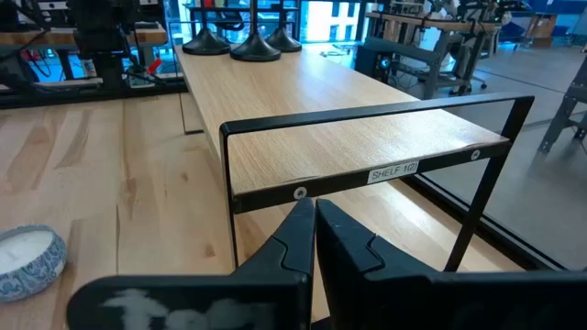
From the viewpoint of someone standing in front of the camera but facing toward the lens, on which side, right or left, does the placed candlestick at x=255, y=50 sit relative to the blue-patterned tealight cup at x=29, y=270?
left
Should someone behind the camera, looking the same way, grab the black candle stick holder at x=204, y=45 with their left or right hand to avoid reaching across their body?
left
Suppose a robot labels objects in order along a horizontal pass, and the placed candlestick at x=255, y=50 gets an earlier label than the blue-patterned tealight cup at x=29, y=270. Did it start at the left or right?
right
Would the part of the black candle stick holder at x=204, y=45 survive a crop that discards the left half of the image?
no
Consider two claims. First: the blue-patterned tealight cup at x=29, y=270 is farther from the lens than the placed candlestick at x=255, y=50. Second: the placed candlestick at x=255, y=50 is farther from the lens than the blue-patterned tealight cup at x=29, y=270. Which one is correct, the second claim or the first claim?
the second claim
